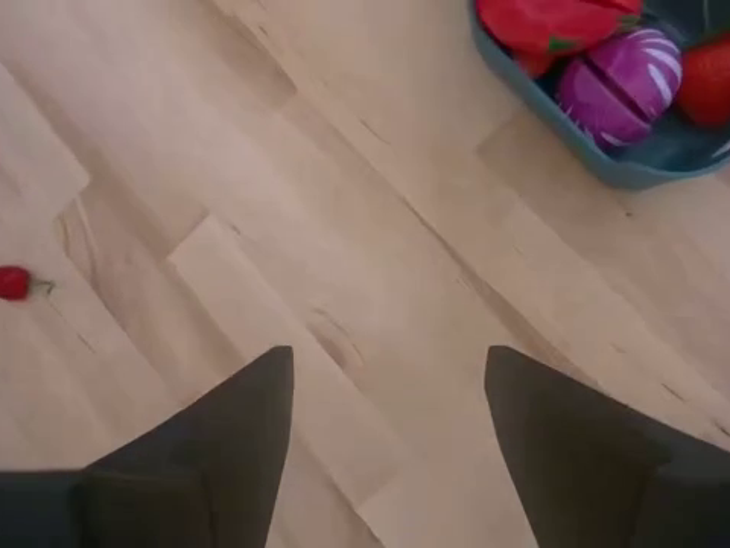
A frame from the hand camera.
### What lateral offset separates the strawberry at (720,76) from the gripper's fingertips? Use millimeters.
I'd say 159 millimeters right.

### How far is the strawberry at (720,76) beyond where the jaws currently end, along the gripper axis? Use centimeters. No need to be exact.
15 centimeters along the approach axis.

